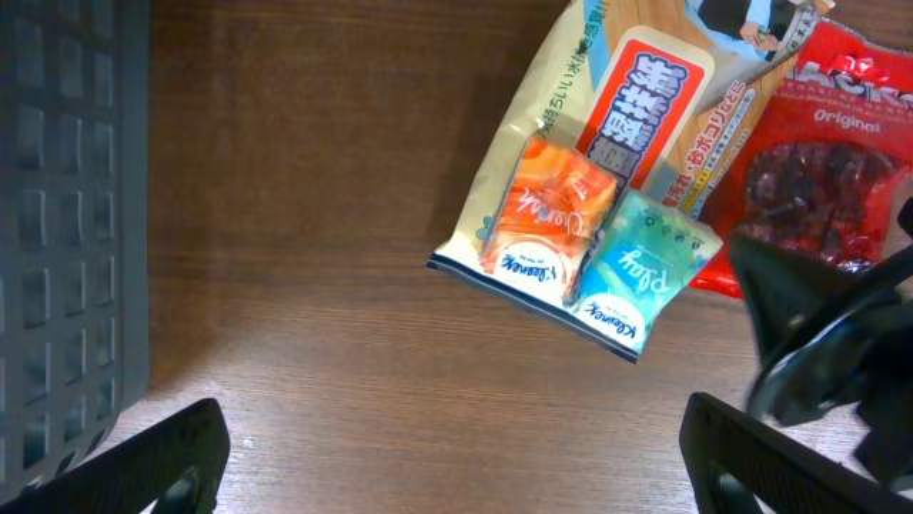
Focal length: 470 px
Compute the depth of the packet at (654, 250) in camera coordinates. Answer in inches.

That's 9.0 in.

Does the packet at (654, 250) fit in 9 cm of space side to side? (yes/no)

yes

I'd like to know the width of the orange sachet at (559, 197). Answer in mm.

Around 51 mm across.

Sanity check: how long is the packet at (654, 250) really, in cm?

Roughly 7.0 cm at its longest.

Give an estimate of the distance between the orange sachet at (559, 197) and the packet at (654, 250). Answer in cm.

I get 5.3 cm.

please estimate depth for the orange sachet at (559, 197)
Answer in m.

Estimated at 0.241 m.

